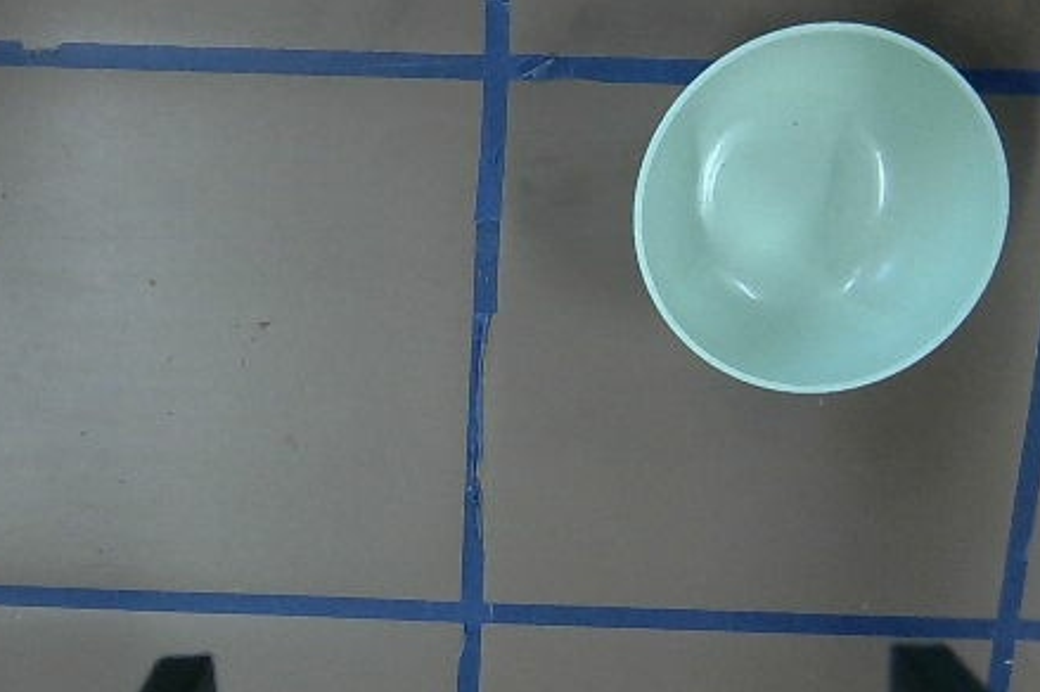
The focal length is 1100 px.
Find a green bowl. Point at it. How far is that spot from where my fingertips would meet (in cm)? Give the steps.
Where the fingertips would meet: at (546, 677), depth ≈ 16.0 cm
Green bowl: at (820, 200), depth ≈ 44.5 cm
Forward = object depth - fingertip depth = 44.5 - 16.0 = 28.5 cm
Right of the fingertips ≈ 13.2 cm
Down from the fingertips ≈ -9.1 cm
Total distance = √(forward² + right² + down²) = √(28.5² + 13.2² + (-9.1)²) = 32.7 cm
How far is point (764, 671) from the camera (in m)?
0.495
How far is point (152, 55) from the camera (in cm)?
44.3
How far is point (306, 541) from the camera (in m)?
0.485
